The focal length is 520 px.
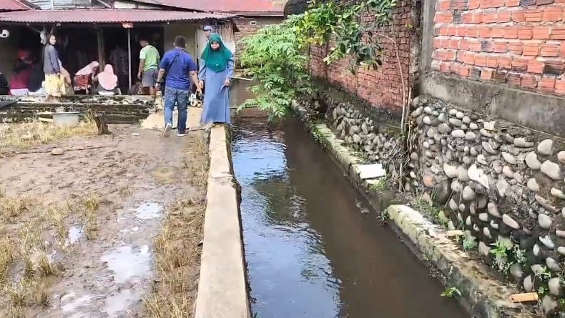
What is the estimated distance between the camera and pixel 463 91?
16.3ft

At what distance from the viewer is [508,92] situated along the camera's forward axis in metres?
4.13

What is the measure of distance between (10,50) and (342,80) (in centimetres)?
914

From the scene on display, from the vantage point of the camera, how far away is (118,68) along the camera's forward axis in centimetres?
1380

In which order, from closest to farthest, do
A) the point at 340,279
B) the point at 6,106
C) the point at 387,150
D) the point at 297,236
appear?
the point at 340,279 → the point at 297,236 → the point at 387,150 → the point at 6,106

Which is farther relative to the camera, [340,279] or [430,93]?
[430,93]

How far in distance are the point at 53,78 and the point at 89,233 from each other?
8435mm

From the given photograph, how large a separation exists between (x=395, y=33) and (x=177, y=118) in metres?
4.50

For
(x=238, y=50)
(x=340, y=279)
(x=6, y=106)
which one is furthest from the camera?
(x=238, y=50)

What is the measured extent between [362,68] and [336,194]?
8.09 feet

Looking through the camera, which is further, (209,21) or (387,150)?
(209,21)

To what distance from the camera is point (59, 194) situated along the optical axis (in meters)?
5.70

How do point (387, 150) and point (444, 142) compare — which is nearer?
point (444, 142)

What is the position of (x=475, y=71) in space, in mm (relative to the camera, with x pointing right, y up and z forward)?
(1768, 804, 4785)

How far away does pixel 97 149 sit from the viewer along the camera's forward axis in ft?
25.9

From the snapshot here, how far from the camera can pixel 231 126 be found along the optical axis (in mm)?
11539

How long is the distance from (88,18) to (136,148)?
5790 millimetres

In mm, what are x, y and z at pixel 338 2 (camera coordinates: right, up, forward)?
(1036, 2890, 9664)

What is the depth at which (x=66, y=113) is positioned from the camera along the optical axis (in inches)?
381

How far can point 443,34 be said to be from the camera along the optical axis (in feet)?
17.9

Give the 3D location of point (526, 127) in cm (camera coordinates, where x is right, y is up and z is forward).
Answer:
(180, 23, 388)

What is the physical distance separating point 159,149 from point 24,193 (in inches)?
96.4

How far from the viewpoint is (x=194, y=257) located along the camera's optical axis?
4.14 metres
